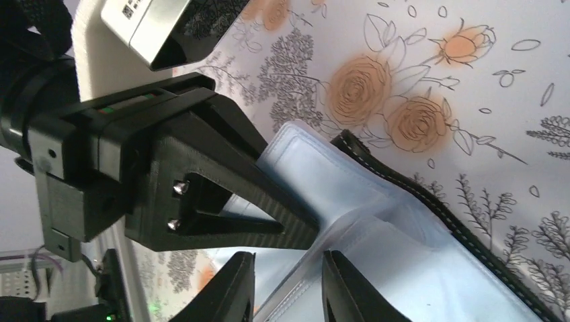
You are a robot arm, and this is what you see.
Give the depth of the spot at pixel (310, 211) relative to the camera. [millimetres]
126 mm
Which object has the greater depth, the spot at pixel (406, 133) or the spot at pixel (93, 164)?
the spot at pixel (406, 133)
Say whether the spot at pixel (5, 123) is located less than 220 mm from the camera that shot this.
yes
